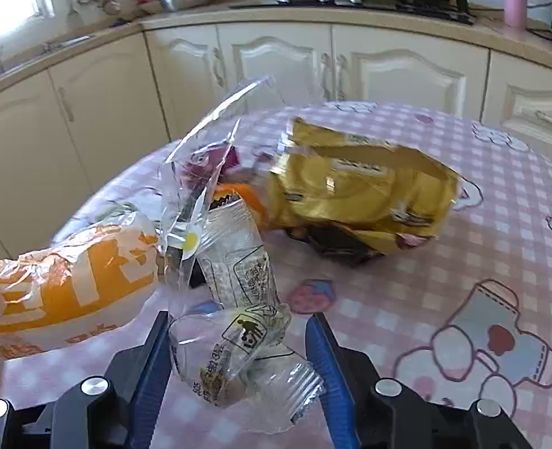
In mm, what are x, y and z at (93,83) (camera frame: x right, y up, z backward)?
(-662, 529, -1096)

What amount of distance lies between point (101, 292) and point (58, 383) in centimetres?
9.9

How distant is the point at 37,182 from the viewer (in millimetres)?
1041

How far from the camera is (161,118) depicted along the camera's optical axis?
1432 millimetres

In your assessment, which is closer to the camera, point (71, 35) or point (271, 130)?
point (271, 130)

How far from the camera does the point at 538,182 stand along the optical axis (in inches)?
11.27

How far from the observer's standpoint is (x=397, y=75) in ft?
2.563

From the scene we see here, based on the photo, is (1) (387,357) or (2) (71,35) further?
(2) (71,35)

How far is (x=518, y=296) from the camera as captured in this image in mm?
192

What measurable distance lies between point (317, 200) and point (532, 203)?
0.224 metres

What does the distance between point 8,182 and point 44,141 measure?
7.72 inches

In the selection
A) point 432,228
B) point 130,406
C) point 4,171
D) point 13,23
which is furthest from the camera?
point 13,23

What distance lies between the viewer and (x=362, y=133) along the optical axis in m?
0.374

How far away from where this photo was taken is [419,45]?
0.699m

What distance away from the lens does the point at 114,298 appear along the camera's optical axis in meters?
0.127

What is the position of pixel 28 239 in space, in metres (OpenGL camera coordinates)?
(-0.920, -0.052, -1.074)

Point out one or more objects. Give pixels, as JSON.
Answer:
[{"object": "clear wrapper", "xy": [240, 363]}]

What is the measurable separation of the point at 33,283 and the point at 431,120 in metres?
0.430
